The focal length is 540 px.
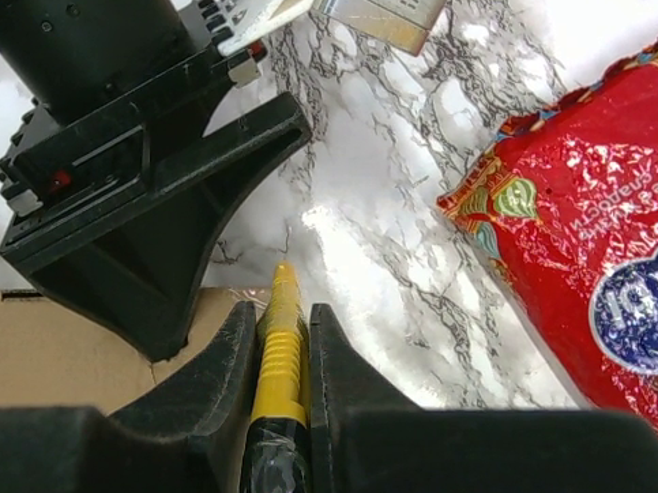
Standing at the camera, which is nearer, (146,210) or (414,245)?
(146,210)

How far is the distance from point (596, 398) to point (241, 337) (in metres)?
0.199

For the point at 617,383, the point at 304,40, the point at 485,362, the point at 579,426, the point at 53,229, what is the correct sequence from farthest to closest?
1. the point at 304,40
2. the point at 485,362
3. the point at 617,383
4. the point at 53,229
5. the point at 579,426

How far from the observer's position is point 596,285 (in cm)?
23.9

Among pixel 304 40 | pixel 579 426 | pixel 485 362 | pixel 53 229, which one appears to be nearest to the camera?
pixel 579 426

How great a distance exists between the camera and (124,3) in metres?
0.158

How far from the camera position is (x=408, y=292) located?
27.6 cm

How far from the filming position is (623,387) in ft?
0.780

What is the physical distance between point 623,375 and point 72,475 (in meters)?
0.252

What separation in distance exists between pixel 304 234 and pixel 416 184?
65 millimetres

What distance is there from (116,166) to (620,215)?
0.209m

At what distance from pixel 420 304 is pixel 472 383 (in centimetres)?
4.6

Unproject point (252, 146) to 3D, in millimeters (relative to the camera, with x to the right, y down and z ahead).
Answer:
(-22, -29, 154)

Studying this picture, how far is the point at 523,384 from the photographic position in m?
0.269

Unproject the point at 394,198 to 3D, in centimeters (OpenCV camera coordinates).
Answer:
(3.4, -2.5, 28.3)

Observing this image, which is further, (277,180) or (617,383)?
(277,180)

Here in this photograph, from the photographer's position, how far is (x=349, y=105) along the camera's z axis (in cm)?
29.1

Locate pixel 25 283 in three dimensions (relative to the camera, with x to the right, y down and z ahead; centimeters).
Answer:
(-16.2, 2.0, 27.8)

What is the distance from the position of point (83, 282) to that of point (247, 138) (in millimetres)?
77

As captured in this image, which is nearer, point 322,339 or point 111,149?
point 322,339

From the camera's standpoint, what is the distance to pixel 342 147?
0.288m

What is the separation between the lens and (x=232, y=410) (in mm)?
82

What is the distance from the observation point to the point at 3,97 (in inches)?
11.59
